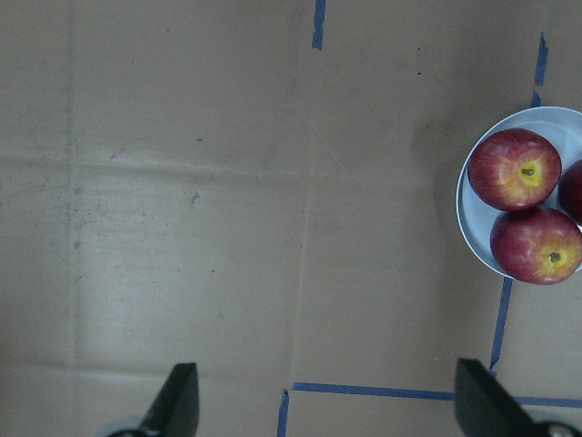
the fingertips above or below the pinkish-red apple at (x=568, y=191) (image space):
below
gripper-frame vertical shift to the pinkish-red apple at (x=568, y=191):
2 inches up
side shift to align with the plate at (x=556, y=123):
10 inches right
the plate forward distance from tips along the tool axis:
12 inches
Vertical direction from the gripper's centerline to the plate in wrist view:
up
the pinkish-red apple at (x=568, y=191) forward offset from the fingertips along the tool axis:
11 inches
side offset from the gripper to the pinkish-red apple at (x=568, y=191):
11 inches right
